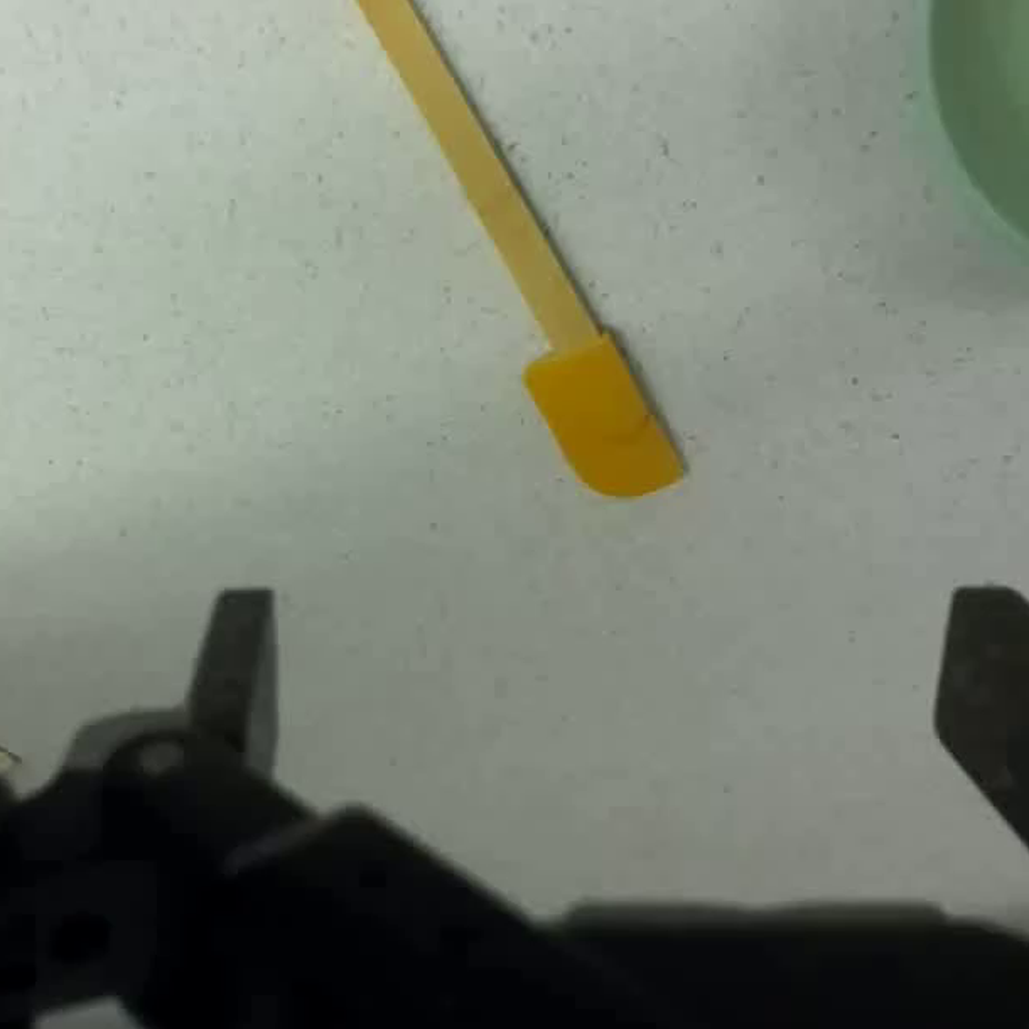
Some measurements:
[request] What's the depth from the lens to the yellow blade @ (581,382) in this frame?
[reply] Measured from the camera, the yellow blade @ (581,382) is 44.9 centimeters away.
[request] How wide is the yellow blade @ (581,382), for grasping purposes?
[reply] The physical width of the yellow blade @ (581,382) comes out to 3.5 centimeters.
